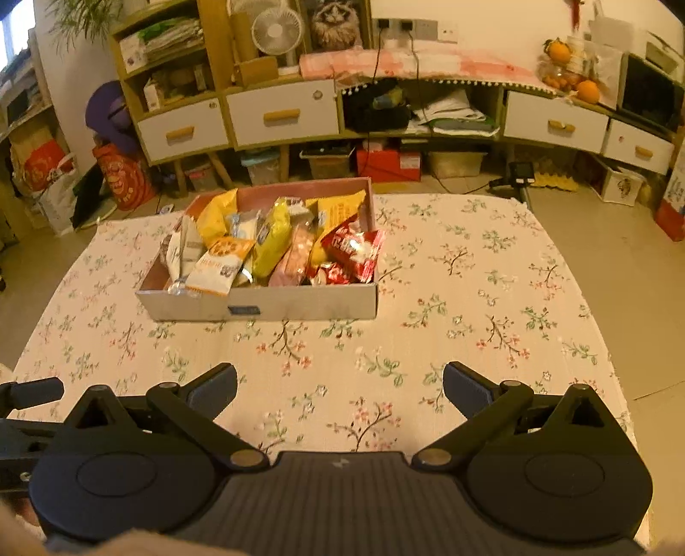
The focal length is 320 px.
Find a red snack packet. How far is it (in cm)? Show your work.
Position in the image: (355, 248)
Endpoints: (342, 264), (371, 231)
Span in the image = sqrt((371 - 342)^2 + (264 - 231)^2) = 44 px
Actual span: about 4.1 cm
Depth = focal length * actual span / span in the image = 320 * 4.1 / 44 = 29.8 cm
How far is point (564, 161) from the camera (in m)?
1.100
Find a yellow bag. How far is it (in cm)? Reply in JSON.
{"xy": [212, 228], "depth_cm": 35.0}
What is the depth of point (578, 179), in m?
1.080
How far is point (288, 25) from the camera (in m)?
0.778
